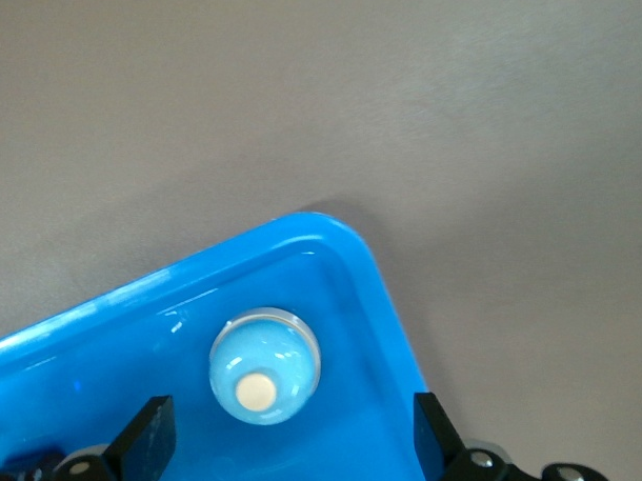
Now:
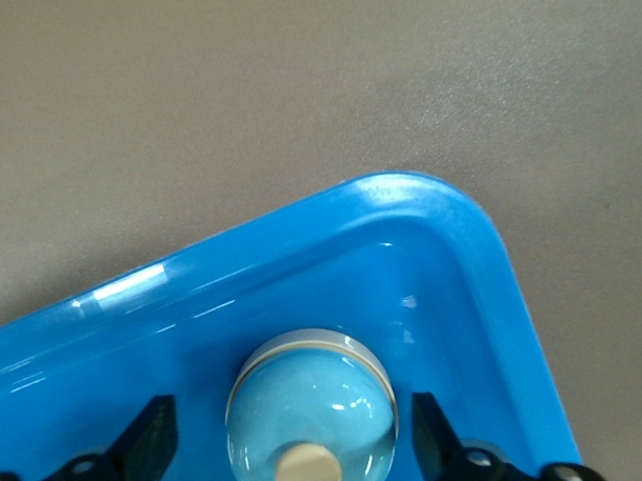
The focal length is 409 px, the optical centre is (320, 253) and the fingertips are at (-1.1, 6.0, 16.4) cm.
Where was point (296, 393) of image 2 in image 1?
[251, 346]
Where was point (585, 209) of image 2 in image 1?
[440, 235]
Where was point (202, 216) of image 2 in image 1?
[192, 235]
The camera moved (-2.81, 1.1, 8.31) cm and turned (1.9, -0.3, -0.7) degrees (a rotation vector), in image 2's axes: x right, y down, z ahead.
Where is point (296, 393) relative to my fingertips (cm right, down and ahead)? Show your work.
In image 1: (251, 346)
Lens distortion: small
Corrected for the turn = (251, 346) rotated by (-1.9, 0.3, 0.7) degrees = (251, 359)
Parallax in x = 251 - 296 = -45 px
Pixels from centre = 251 - 320 = -69 px
Depth = (focal length * move right - pixels from centre * move ahead) / parallax = (409 * (-2.81) - (-69) * 8.31) / (-45) = (-1149.29 - (-573.39)) / (-45) = -575.9 / (-45) = 12.8 cm
Right of the camera = (x - centre x) * depth / focal length = (296 - 320) * 12.8 / 409 = -0.8 cm
Down from the camera = (y - centre y) * depth / focal length = (393 - 253) * 12.8 / 409 = 4.4 cm
Offset = (right, down, depth) - fingertips = (-0.8, 4.4, 12.8) - (-1.1, 6.0, 16.4) = (0.3, -1.6, -3.6) cm
Would the fingertips close on that exact spot? no
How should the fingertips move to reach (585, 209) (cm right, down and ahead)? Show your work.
In image 1: (440, 235)
Lens distortion: small
Corrected for the turn = (440, 235) rotated by (-1.9, 0.3, 0.7) degrees = (442, 250)
Parallax in x = 442 - 585 = -143 px
Pixels from centre = 442 - 320 = 122 px
Depth = (focal length * move right - pixels from centre * move ahead) / parallax = (409 * (-2.81) - 122 * 8.31) / (-143) = (-1149.29 - 1013.82) / (-143) = -2163.11 / (-143) = 15.1 cm
Right of the camera = (x - centre x) * depth / focal length = (585 - 320) * 15.1 / 409 = 9.8 cm
Down from the camera = (y - centre y) * depth / focal length = (209 - 253) * 15.1 / 409 = -1.6 cm
Offset = (right, down, depth) - fingertips = (9.8, -1.6, 15.1) - (-1.1, 6.0, 16.4) = (10.9, -7.6, -1.3) cm
Would the fingertips close on that exact spot? no
